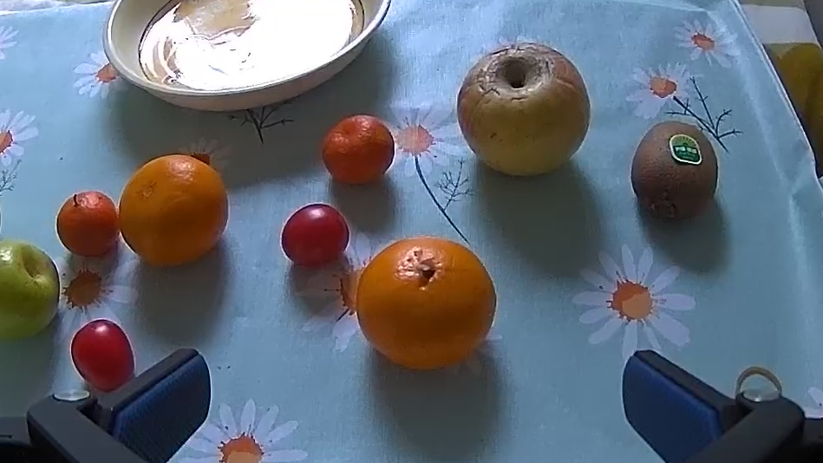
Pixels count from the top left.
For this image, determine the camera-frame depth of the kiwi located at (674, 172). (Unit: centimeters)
32.8 centimeters from the camera.
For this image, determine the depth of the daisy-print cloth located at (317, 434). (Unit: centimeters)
27.7 centimeters from the camera.
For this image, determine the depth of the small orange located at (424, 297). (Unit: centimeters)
26.8 centimeters from the camera.
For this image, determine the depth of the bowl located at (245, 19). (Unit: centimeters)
45.0 centimeters from the camera.
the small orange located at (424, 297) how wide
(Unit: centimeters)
roughly 6.1 centimeters
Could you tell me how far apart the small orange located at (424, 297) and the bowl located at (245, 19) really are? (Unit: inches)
Close to 11.1 inches.
